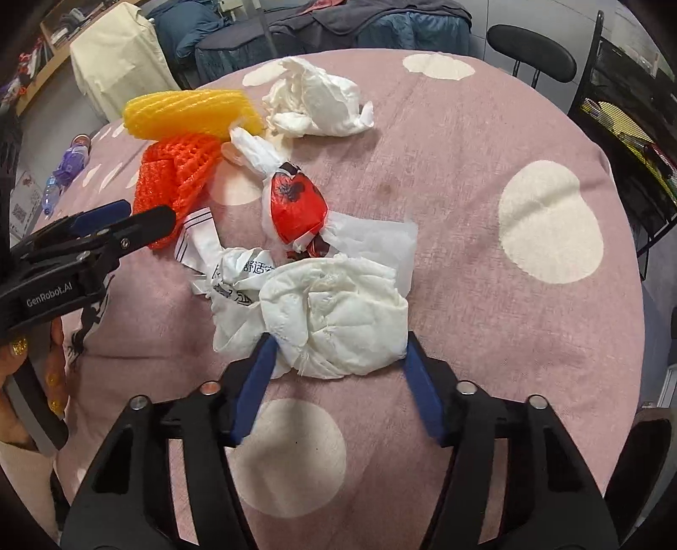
Estimate the true distance between the crumpled white tissue wad at pixel 334,313 and pixel 344,473. Report lengths in cm.
approximately 8.3cm
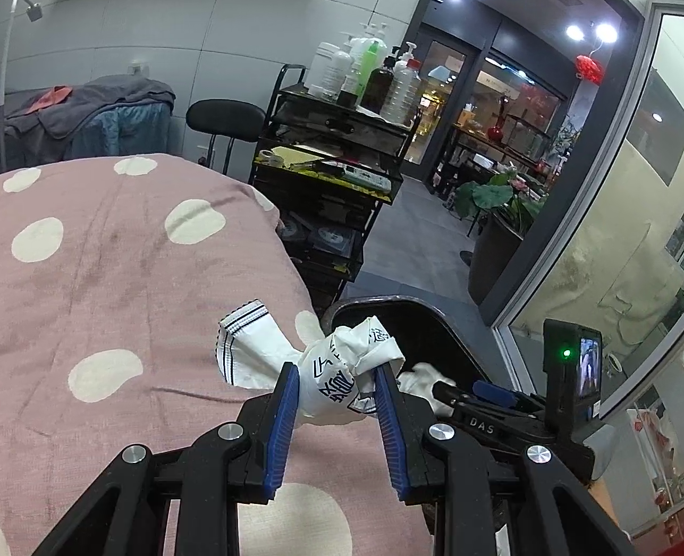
Estimate the true distance between the pink spotted blanket at pixel 72,278 and the crumpled white wrapper at pixel 332,368. Report lengths in cm.
approximately 29.0cm
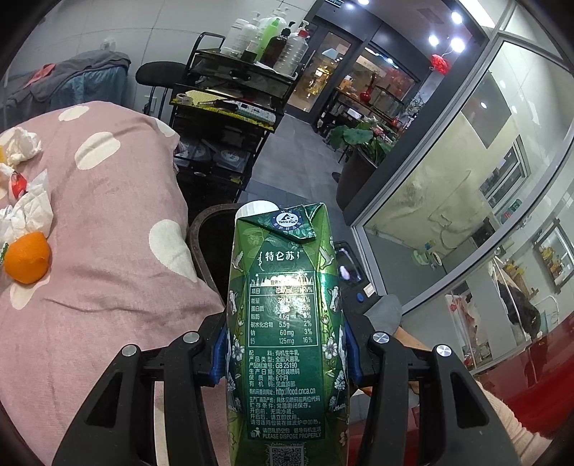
Estimate the true distance between the upright green milk carton at pixel 287,337 and the pink spotted cloth at pixel 107,222. Report lengths in cm.
approximately 19.0cm
